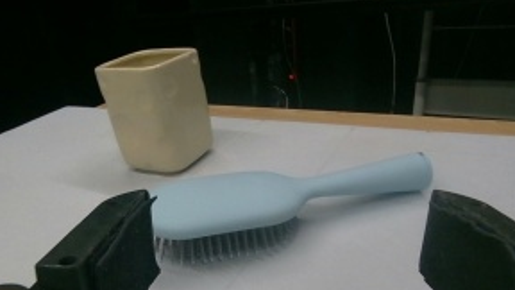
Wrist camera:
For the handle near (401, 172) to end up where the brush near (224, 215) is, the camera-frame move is 13.1 centimetres left, 3.1 centimetres down and 5.0 centimetres back.
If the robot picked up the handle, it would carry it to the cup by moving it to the left in the frame.
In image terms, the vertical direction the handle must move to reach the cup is up.
